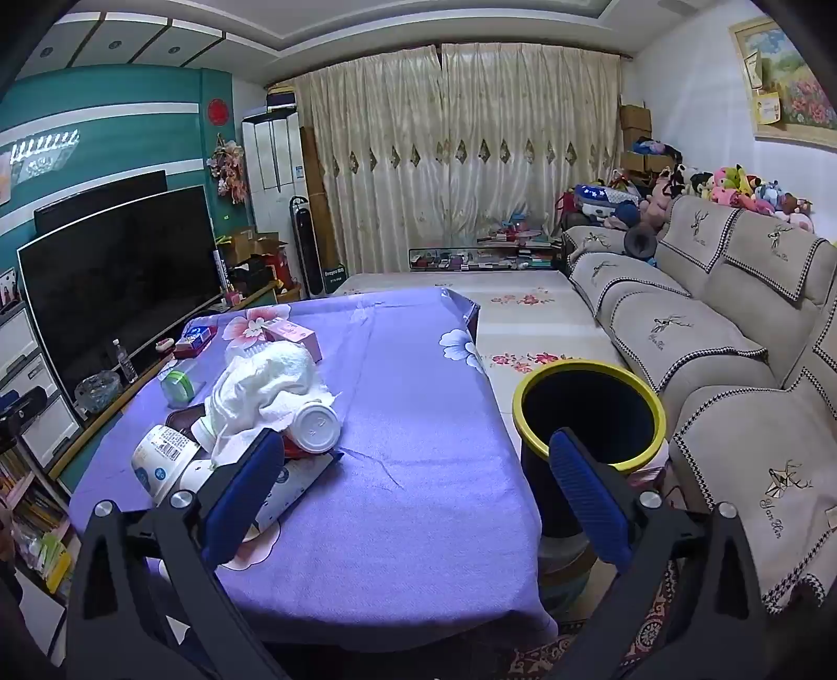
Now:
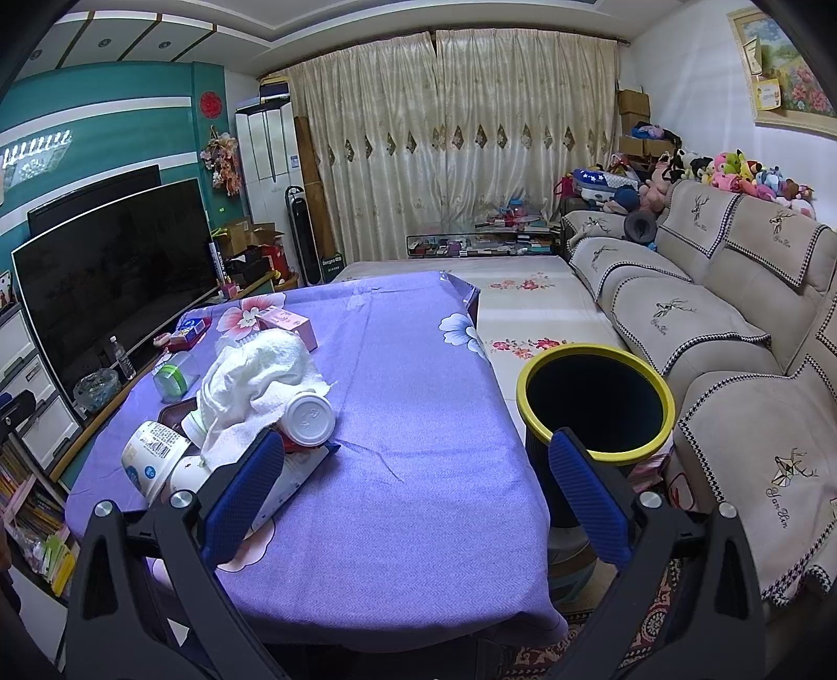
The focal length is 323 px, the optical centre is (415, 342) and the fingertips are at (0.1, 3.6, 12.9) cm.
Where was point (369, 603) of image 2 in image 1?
[369, 601]
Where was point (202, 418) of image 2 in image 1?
[212, 423]
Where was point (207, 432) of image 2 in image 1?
[217, 437]
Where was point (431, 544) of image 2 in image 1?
[428, 547]
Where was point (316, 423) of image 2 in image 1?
[323, 432]
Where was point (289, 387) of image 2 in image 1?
[297, 397]
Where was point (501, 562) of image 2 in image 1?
[493, 563]
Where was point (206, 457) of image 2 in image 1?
[216, 461]
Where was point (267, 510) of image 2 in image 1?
[273, 513]
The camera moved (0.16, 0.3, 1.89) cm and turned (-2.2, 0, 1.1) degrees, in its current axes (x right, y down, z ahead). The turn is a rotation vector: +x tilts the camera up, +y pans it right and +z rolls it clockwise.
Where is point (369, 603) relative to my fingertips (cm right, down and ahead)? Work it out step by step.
Match in image 1: (369, 601)
Lens distortion: significant, but it mostly cancels in the depth
With the camera's turn undone = (369, 601) rotated by (2.2, 0, -1.1) degrees = (375, 582)
Parallax in y = 582 - 603 = -21 px
Pixels from centre = 582 - 342 = 240 px
Depth = (focal length * move down - pixels from centre * move ahead) / parallax = (323 * 0.3 - 240 * 1.89) / (-21) = (96.9 - 453.6) / (-21) = -356.7 / (-21) = 17.0 cm
Right of the camera ≈ -3.2 cm
Down from the camera ≈ 18.5 cm
From the fingertips = (right, down, depth) - fingertips = (-3.2, 18.5, 17.0) - (0.1, 3.6, 12.9) = (-3.3, 14.9, 4.1) cm
Between the fingers? no
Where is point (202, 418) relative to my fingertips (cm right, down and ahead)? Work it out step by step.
Match in image 1: (212, 423)
Lens distortion: too large to triangulate
Depth by eye ≈ 25.4 cm
Right of the camera ≈ -20.5 cm
Down from the camera ≈ 7.3 cm
From the fingertips = (right, down, depth) - fingertips = (-20.5, 7.3, 25.4) - (0.1, 3.6, 12.9) = (-20.6, 3.7, 12.5) cm
Between the fingers? no
